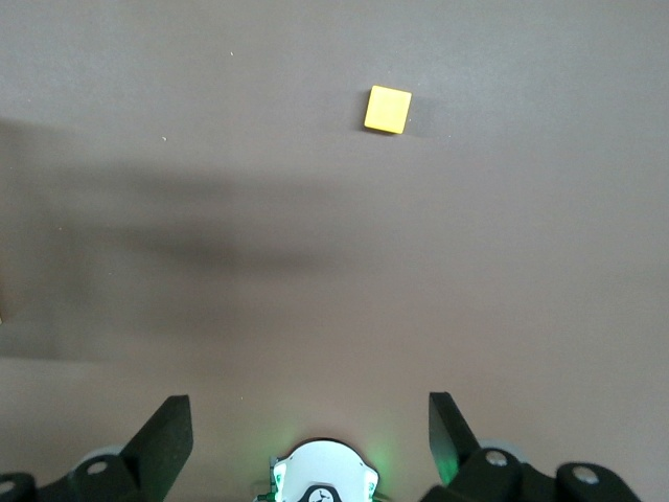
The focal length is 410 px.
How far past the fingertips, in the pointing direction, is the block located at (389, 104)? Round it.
Looks like 37 centimeters.

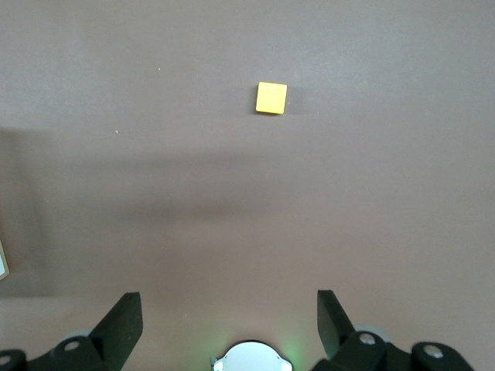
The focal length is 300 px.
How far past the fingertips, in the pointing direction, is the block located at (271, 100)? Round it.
Looks like 39 centimeters.

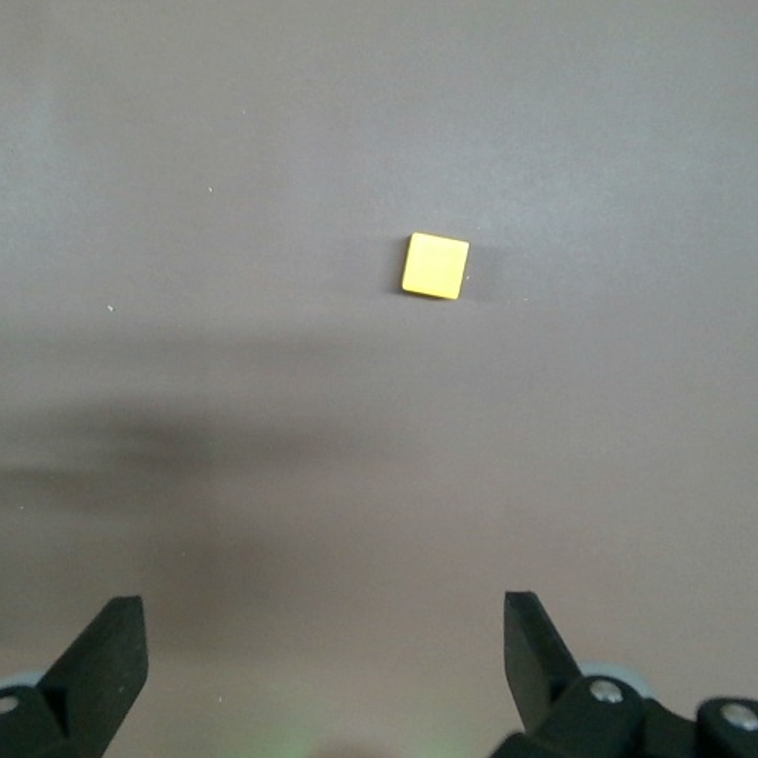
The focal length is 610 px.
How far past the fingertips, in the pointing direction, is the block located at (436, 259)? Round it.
Looks like 39 centimeters.

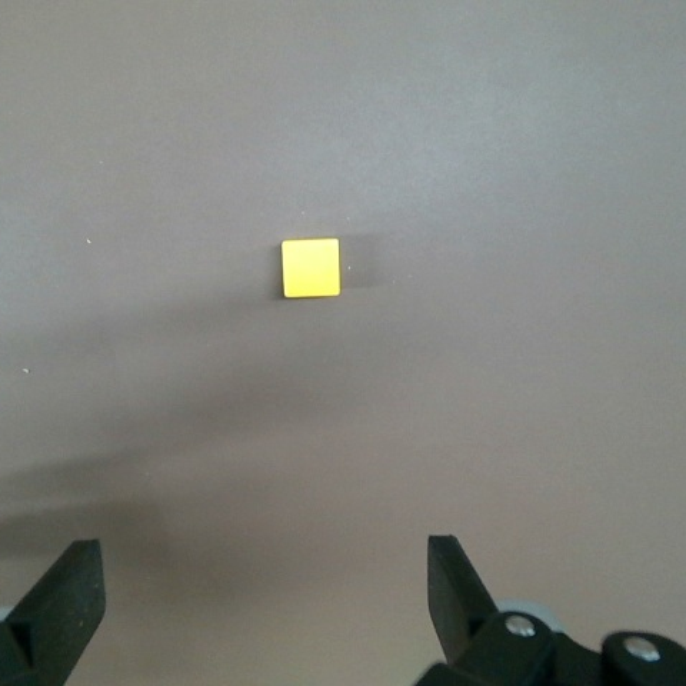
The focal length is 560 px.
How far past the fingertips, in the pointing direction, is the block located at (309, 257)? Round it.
Looks like 34 centimeters.

